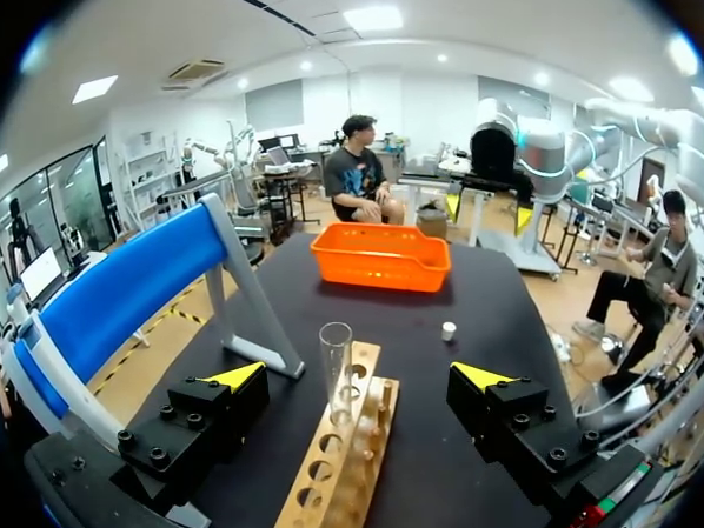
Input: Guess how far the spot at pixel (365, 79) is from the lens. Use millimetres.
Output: 4064mm, roughly.
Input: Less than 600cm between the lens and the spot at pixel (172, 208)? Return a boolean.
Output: True
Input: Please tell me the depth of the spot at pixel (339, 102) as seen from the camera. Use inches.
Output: Around 179.5in.
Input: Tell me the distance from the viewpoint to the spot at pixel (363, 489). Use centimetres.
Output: It's roughly 18.6cm from the lens.
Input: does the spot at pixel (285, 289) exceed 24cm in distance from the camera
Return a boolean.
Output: True
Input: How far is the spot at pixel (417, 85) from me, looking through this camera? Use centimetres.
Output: 395.5cm.
